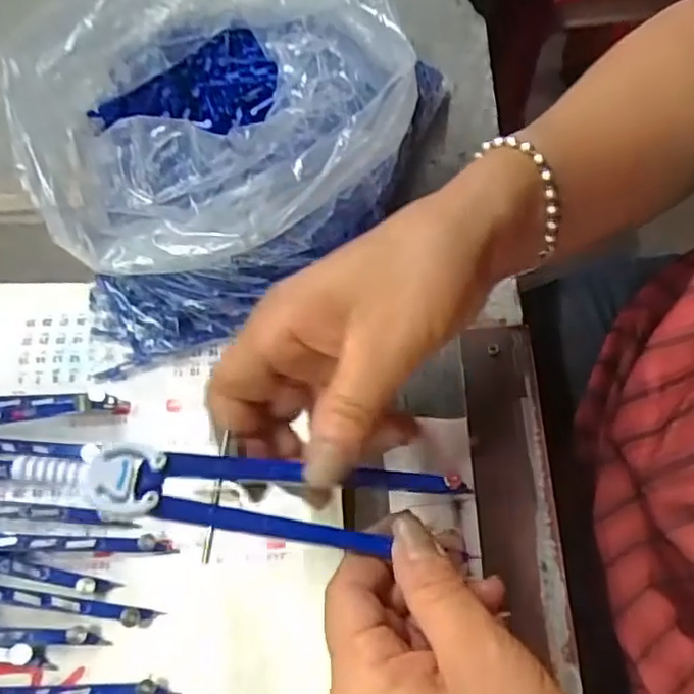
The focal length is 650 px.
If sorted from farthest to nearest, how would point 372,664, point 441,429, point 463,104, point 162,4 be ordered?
1. point 463,104
2. point 162,4
3. point 441,429
4. point 372,664

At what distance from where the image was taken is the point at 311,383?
0.27m

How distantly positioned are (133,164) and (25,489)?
6.54 inches

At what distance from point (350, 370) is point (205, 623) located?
5.94 inches

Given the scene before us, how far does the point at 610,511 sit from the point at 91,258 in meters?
0.29

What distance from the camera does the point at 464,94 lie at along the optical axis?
0.41 meters

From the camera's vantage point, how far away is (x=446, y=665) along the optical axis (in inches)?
7.37

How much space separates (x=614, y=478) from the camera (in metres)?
0.34

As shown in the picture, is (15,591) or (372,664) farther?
(15,591)

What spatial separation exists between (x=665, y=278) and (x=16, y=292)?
0.39 m

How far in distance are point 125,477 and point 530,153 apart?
194 millimetres

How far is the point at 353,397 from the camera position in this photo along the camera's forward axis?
22.6 centimetres

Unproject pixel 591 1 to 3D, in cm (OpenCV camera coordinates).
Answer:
(28.4, -39.8, 75.5)

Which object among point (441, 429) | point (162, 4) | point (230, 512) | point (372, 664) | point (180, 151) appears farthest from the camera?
point (162, 4)

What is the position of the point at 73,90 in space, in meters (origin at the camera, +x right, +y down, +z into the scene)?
(-0.140, -0.132, 0.363)

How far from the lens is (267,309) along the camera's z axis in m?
0.24

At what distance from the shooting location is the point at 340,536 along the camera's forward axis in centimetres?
23.2

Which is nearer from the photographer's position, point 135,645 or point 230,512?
point 230,512

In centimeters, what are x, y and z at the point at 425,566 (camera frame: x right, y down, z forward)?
(2.7, 7.7, 22.0)

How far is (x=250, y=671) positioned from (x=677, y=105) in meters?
0.32

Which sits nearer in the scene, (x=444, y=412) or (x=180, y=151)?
(x=180, y=151)

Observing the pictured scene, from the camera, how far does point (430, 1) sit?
1.500ft

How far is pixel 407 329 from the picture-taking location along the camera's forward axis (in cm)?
22.8
